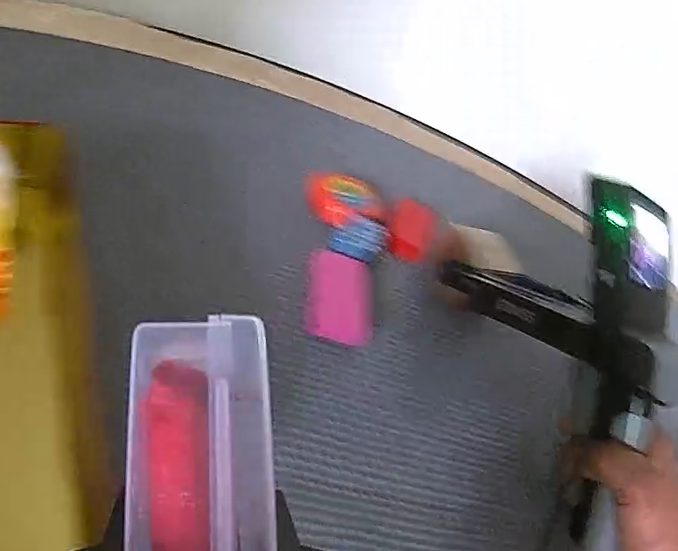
point (355, 78) camera distance: 59.2 cm
point (135, 71) or point (68, 529) farther away: Point (135, 71)
camera range to point (294, 65): 58.0 cm
point (198, 63) observed depth: 50.4 cm
point (9, 30) observed depth: 42.3 cm
measured depth of point (591, 440): 25.8 cm
